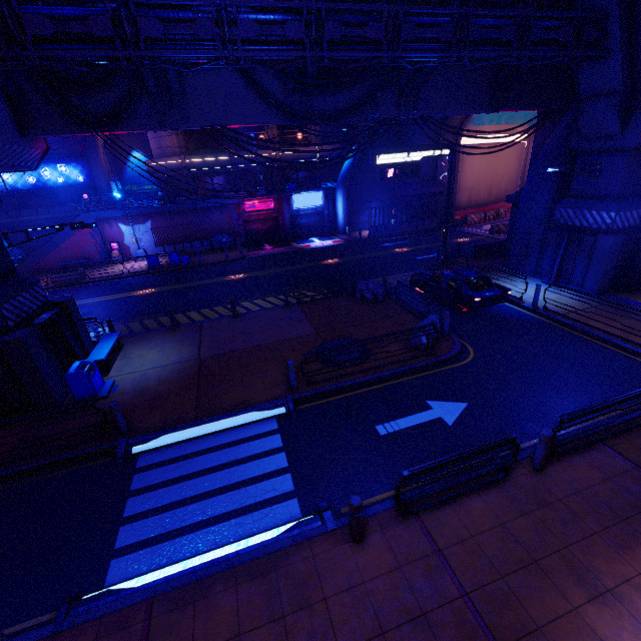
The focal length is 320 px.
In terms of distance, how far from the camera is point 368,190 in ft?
111

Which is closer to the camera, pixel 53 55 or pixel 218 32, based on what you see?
pixel 53 55

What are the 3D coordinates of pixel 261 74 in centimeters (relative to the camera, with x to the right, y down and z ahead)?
(-227, -954, 1244)

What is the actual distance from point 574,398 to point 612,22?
13752 millimetres

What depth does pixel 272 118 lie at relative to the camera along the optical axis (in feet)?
43.0

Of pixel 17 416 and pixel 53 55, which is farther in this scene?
pixel 17 416

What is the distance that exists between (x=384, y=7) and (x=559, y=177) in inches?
503

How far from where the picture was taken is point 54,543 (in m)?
6.74

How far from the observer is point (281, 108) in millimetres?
13070

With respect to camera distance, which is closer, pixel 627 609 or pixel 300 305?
pixel 627 609

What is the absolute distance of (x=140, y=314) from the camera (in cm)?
1833

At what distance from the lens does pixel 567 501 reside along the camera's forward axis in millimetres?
6457

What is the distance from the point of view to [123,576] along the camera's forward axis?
6.06 metres

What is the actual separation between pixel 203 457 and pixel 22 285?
8.91m

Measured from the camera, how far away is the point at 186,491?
25.0 feet

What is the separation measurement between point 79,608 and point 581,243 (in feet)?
69.7

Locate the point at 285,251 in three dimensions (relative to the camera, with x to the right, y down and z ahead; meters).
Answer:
(-3.23, -6.42, 30.00)

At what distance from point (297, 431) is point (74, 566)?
5.31 meters

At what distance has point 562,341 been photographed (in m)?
12.2

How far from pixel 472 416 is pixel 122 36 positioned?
13860 millimetres

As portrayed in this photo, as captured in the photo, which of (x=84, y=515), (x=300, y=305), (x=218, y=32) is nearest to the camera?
(x=84, y=515)

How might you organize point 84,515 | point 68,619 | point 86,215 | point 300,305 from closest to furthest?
point 68,619 → point 84,515 → point 300,305 → point 86,215

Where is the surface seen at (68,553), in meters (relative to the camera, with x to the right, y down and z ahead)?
(-5.13, 4.75, 6.53)
